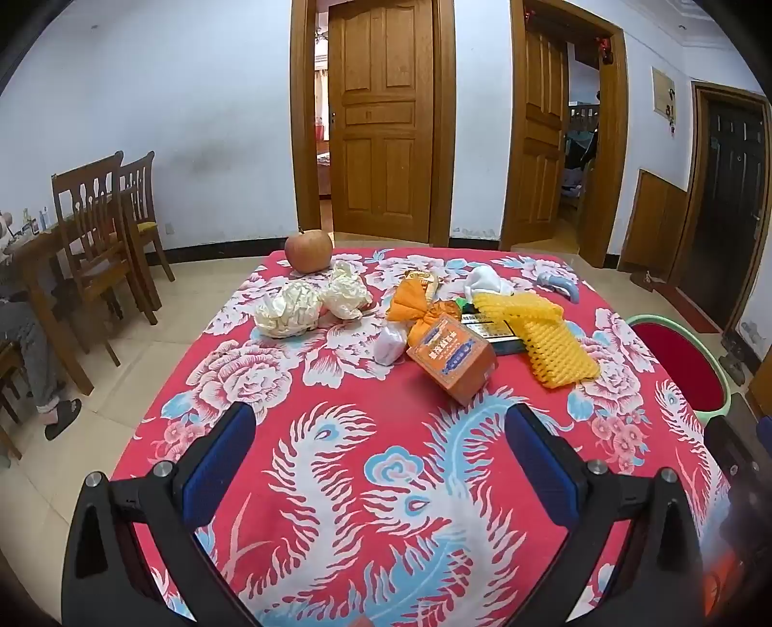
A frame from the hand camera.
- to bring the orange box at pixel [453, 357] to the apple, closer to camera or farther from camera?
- Farther
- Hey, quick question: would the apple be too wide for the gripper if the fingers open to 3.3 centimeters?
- Yes
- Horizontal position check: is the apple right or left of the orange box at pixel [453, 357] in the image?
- Left
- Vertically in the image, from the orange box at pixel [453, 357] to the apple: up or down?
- Up
